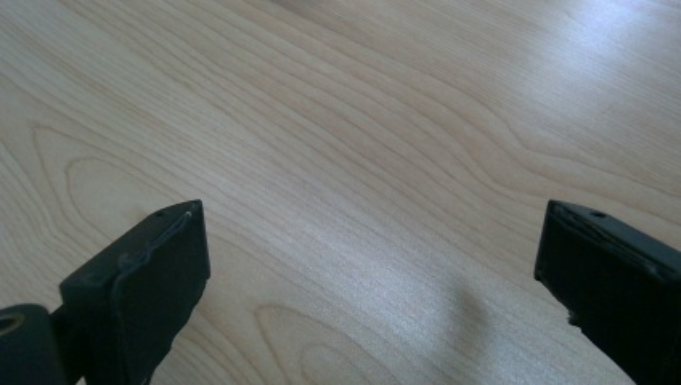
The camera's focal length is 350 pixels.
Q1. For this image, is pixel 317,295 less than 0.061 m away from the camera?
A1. No.

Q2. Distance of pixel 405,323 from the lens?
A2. Approx. 0.115 m.

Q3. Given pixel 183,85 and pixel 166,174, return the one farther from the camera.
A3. Pixel 183,85.

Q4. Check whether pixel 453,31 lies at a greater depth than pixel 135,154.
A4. Yes.

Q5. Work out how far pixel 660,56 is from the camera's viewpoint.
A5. Approx. 0.185 m.

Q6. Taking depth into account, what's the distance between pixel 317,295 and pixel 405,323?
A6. Approx. 0.031 m.

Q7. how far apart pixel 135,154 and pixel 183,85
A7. Approx. 0.042 m.

